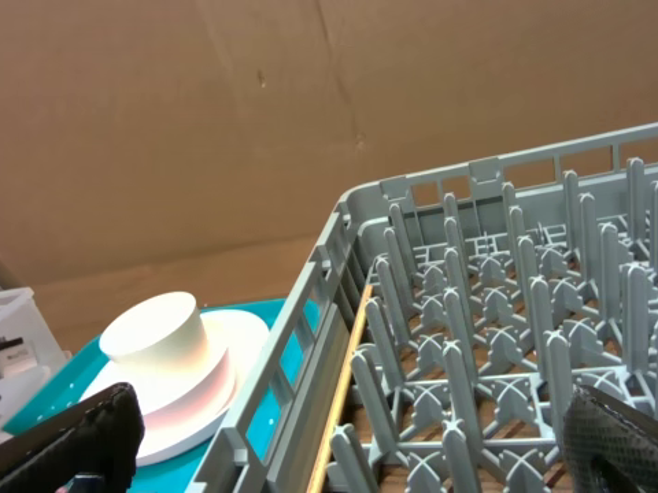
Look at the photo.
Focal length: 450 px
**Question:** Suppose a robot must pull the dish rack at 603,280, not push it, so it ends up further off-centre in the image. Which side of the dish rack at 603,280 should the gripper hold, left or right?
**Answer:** Right.

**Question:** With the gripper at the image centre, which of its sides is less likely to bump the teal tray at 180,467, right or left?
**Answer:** Right.

